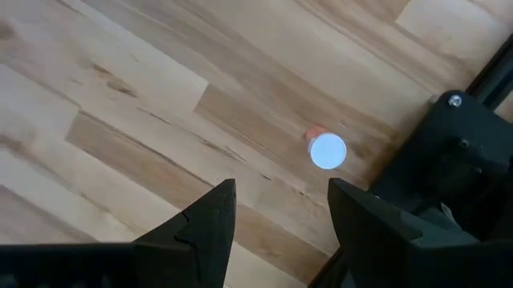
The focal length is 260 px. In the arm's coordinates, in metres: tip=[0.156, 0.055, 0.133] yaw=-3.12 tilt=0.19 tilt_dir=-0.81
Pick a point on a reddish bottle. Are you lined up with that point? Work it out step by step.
Reddish bottle: at (326, 150)
Spot straight below the gripper: (292, 129)
Gap right in the image: about 0.027 m
Gap up in the image: about -0.005 m
Image right, in the arm's axes = (cos(yaw), sin(yaw)) = (cos(-3.12), sin(-3.12)) = (-1.000, -0.022)
Image up, in the arm's axes = (-sin(yaw), cos(yaw)) = (0.022, -1.000)
Move = gap right * image right + gap up * image up = 0.027 * (-1.000, -0.022) + (-0.005) * (0.022, -1.000) = (-0.027, 0.004) m
Target = tip + move = (0.156, 0.055) + (-0.027, 0.004) = (0.129, 0.059) m
Distance to move = sqrt((-0.027)^2 + 0.004^2) = 0.027 m
Lined up (within 0.02 m)? 0.027 >= 0.02, so no
